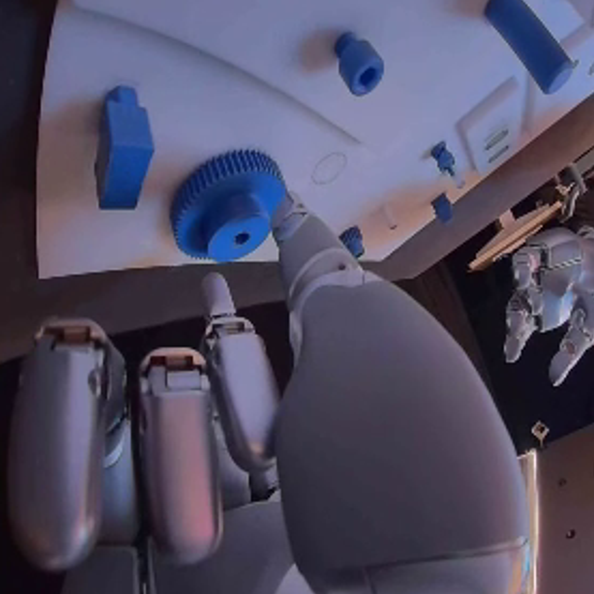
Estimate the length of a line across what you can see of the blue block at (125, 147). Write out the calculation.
Real span: about 3.1 cm
Edge pixels: (119, 208), (131, 89)
Span in the image = sqrt((131 - 119)^2 + (208 - 89)^2) = 120 px
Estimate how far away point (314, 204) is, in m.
0.19
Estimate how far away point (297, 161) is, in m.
0.14
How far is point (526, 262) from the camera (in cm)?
22.7
